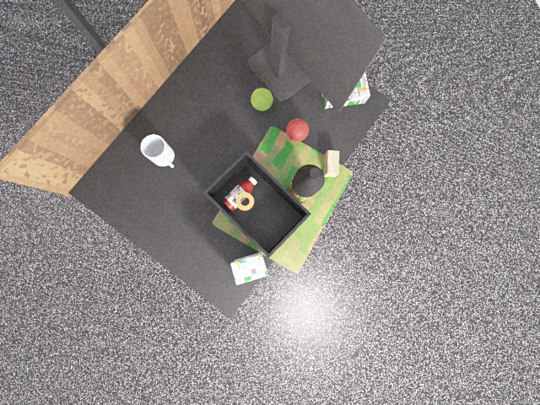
Q: Give me the depth of point (373,209).
A: Roughly 1905 mm.
Q: How long would a straight line from point (278,272) to the bottle near (237,191) be?
A: Just about 921 mm.
Q: How far does the monitor near (315,45) lie from the point of view of this shot?
A: 867 mm from the camera.
Q: Roughly how far is point (209,193) from the box near (249,268) in the actual scene?
A: They're about 295 mm apart.
Q: the depth at the block near (332,164)?
A: Around 1074 mm.
Q: Looking at this photo, what's the depth of the bottle near (237,191)?
A: Around 1048 mm.
Q: The box near (249,268) and point (330,133): which is further from the camera?
A: The farther one is point (330,133).
Q: Find the depth of point (366,91).
A: Point (366,91) sits about 1114 mm away.
